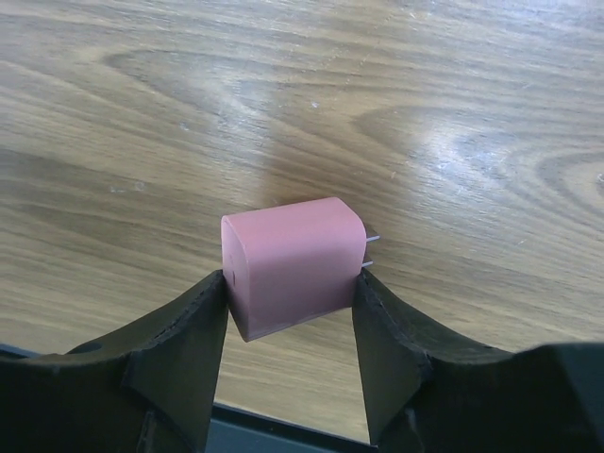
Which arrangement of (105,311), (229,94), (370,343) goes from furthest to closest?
(105,311), (229,94), (370,343)

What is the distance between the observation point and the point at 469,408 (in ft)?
0.166

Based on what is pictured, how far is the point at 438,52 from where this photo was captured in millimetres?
117

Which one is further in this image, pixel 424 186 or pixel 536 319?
pixel 536 319

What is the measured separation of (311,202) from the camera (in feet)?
0.453

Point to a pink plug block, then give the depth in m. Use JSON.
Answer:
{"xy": [293, 257], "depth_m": 0.119}

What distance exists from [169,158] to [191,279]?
0.198 ft

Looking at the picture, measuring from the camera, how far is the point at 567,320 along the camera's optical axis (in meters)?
0.164

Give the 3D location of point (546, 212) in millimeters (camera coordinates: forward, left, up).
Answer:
(140, -92, 6)

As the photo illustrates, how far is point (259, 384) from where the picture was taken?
21.1 centimetres

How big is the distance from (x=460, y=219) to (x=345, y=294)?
0.178ft

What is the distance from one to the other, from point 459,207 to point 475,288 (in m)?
0.041

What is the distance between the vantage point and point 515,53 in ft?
0.376

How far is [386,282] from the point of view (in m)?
0.165

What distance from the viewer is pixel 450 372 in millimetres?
50

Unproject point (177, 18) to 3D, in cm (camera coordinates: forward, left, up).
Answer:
(12.0, 4.1, 6.9)

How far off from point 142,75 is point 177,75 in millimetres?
13
